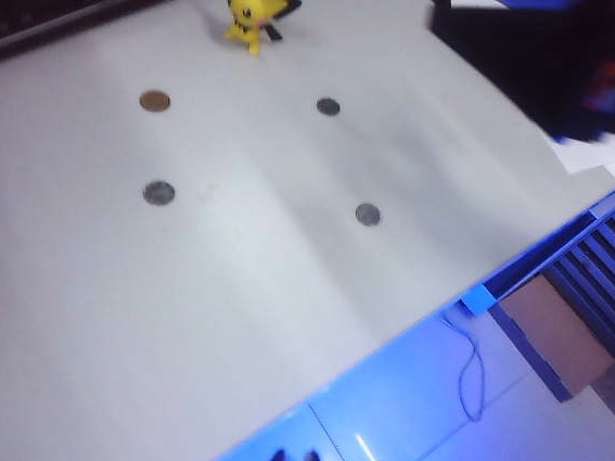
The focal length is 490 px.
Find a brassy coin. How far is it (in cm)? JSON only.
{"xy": [155, 100], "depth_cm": 35.4}
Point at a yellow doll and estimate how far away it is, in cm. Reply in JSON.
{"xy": [251, 22], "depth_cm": 37.4}
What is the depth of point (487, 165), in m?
0.399
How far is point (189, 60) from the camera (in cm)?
38.0
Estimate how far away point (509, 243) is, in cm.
36.6
